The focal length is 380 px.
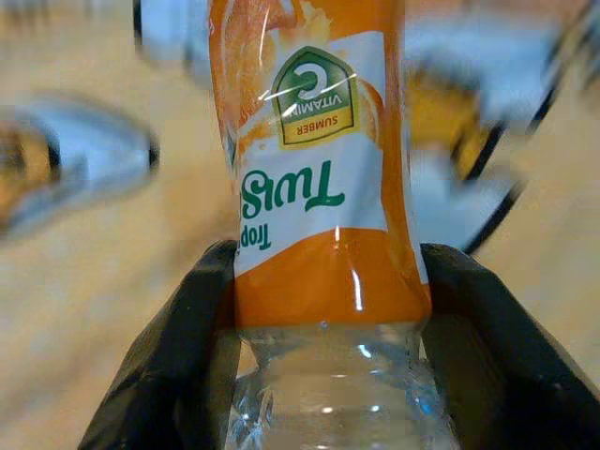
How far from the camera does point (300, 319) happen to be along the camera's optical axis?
0.070 metres

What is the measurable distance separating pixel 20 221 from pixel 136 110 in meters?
0.092

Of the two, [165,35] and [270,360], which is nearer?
[270,360]

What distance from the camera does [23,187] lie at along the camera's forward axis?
0.680 ft

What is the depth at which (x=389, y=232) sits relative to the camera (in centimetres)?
7.3

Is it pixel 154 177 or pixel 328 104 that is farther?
pixel 154 177

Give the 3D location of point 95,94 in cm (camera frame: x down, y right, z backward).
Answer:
(-8.4, -13.5, -25.2)

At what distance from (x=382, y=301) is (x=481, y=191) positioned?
151 mm

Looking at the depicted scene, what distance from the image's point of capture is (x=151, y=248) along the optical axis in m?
0.185

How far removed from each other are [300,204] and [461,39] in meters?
0.255

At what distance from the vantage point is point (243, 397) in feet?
0.253

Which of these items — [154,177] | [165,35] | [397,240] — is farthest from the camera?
[165,35]

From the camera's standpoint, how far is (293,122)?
80 millimetres

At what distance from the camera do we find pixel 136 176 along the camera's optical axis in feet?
0.687

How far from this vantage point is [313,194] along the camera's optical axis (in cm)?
7.4

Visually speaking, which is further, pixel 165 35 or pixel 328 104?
pixel 165 35

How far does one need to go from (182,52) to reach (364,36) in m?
0.239

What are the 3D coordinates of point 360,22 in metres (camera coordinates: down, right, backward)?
(-0.040, 0.012, -0.078)

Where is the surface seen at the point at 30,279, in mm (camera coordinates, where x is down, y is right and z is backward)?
(27, -125, -179)

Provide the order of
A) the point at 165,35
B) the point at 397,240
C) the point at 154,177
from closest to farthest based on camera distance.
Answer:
the point at 397,240
the point at 154,177
the point at 165,35

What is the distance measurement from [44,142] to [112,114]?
4.1 centimetres

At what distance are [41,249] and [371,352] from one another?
182 mm

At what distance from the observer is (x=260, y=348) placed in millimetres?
76
